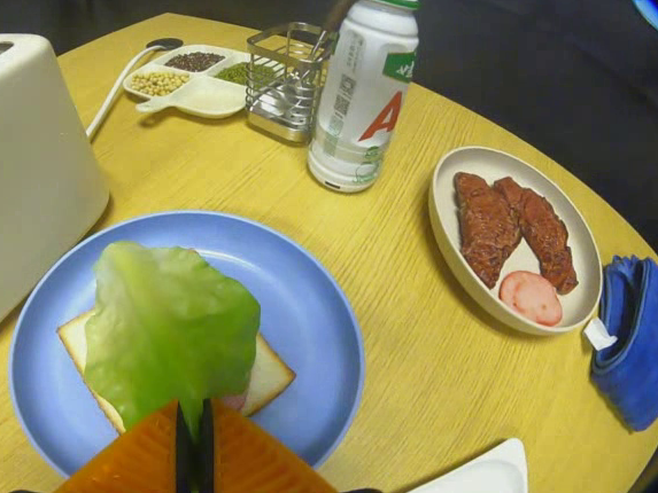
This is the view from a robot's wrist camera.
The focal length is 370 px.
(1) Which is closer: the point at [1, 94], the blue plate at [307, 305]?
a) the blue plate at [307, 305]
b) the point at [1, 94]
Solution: b
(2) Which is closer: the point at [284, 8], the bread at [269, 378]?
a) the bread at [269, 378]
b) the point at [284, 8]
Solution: a
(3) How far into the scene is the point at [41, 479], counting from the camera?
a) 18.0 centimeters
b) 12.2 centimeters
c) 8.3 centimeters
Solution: b
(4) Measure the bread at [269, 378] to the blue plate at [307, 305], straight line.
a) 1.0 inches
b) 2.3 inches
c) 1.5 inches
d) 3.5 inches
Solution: b
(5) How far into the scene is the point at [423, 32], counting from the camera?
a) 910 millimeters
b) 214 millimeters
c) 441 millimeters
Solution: c
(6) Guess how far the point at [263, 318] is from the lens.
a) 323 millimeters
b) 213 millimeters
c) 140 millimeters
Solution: b
